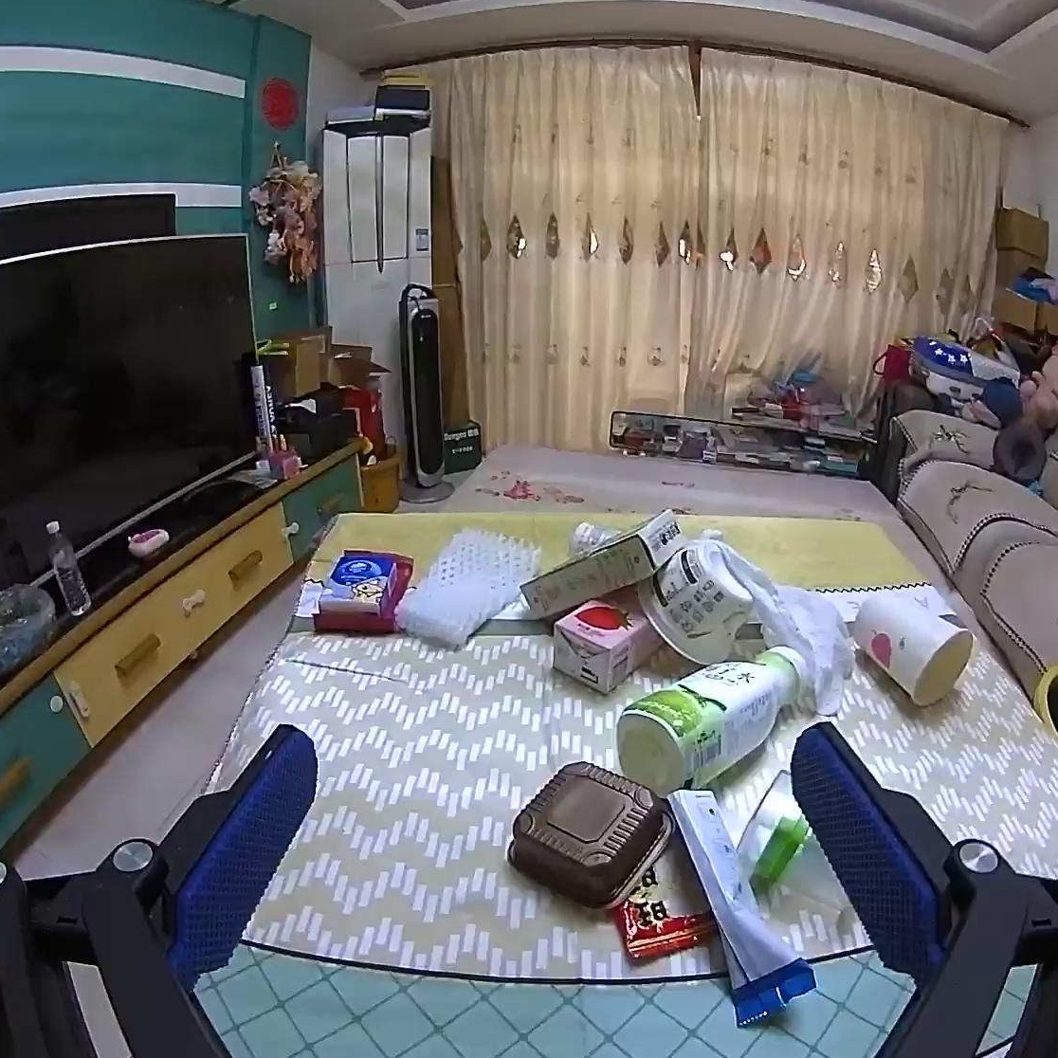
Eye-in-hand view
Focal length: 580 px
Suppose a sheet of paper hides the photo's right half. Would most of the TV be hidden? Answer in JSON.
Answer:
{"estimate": "no"}
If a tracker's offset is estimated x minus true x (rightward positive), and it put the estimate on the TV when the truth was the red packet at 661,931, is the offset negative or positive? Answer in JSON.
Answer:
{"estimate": "negative"}
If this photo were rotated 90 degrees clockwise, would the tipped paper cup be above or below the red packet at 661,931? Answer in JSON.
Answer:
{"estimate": "below"}
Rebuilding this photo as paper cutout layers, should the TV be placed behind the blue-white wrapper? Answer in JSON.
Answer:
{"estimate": "yes"}
